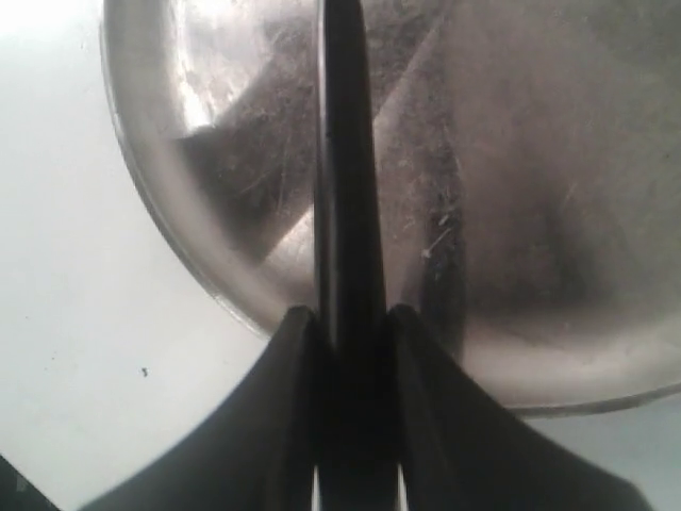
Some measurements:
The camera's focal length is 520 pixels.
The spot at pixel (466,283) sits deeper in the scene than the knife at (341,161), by 46 mm.
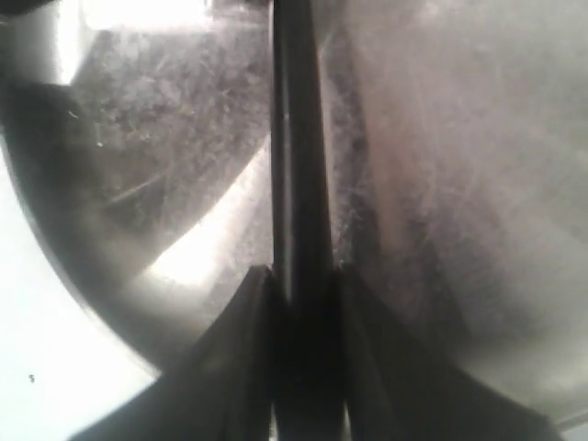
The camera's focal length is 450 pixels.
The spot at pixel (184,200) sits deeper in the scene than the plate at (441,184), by 21 mm.
